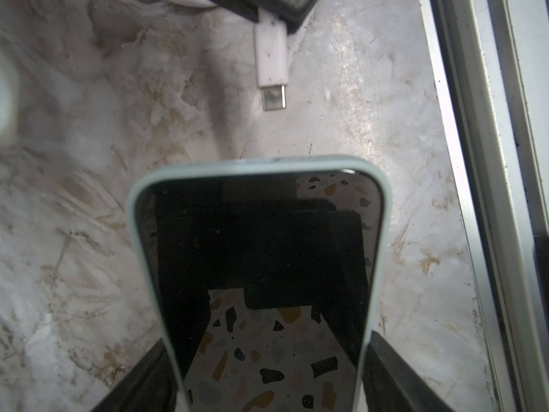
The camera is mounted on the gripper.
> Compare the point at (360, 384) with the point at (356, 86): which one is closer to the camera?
That's the point at (360, 384).
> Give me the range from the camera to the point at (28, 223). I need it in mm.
Somewhere near 151 mm.
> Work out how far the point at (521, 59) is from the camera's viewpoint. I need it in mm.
140 mm from the camera.
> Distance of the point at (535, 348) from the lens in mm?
That's 143 mm.
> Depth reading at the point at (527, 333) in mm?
It's about 145 mm away.
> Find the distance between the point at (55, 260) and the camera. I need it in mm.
Roughly 151 mm.
